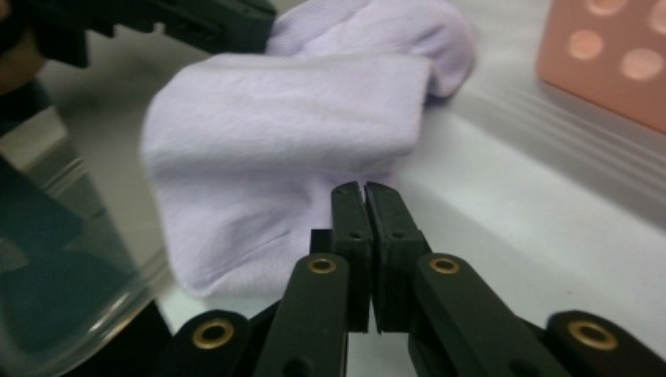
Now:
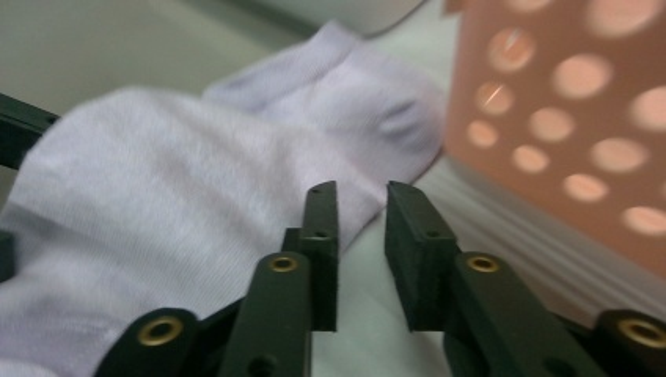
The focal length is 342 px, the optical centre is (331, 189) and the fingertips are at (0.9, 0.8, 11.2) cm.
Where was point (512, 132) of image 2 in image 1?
[622, 36]
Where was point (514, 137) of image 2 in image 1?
[623, 42]
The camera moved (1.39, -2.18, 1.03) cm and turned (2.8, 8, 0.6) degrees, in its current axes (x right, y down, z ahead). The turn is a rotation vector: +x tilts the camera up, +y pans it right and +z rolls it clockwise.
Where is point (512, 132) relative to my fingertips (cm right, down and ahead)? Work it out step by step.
Match in image 1: (622, 36)
Lens distortion: small
Without the rotation = (622, 36) rotated by (-2.8, -8, -0.6) degrees = (542, 67)
Disparity in y = 67 - 132 = -65 px
Pixels from centre = 67 - 189 = -122 px
Depth = (focal length * move down - pixels from centre * move ahead) / disparity = (342 * (-2.18) - (-122) * 1.03) / (-65) = (-745.56 - (-125.66)) / (-65) = -619.9 / (-65) = 9.5 cm
Right of the camera = (x - centre x) * depth / focal length = (512 - 331) * 9.5 / 342 = 5.0 cm
Down from the camera = (y - centre y) * depth / focal length = (132 - 189) * 9.5 / 342 = -1.6 cm
From the fingertips = (right, down, depth) - fingertips = (5.0, -1.6, 9.5) - (0.9, 0.8, 11.2) = (4.1, -2.4, -1.7) cm
If I closed now, would that point be between the fingertips? no
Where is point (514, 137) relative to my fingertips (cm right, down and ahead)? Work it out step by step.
Match in image 1: (623, 42)
Lens distortion: small
Without the rotation = (623, 42) rotated by (-2.8, -8, -0.6) degrees = (543, 72)
Disparity in y = 72 - 137 = -65 px
Pixels from centre = 72 - 189 = -117 px
Depth = (focal length * move down - pixels from centre * move ahead) / disparity = (342 * (-2.18) - (-117) * 1.03) / (-65) = (-745.56 - (-120.51)) / (-65) = -625.05 / (-65) = 9.6 cm
Right of the camera = (x - centre x) * depth / focal length = (514 - 331) * 9.6 / 342 = 5.1 cm
Down from the camera = (y - centre y) * depth / focal length = (137 - 189) * 9.6 / 342 = -1.5 cm
From the fingertips = (right, down, depth) - fingertips = (5.1, -1.5, 9.6) - (0.9, 0.8, 11.2) = (4.2, -2.3, -1.6) cm
If I closed now, would that point be between the fingertips? no
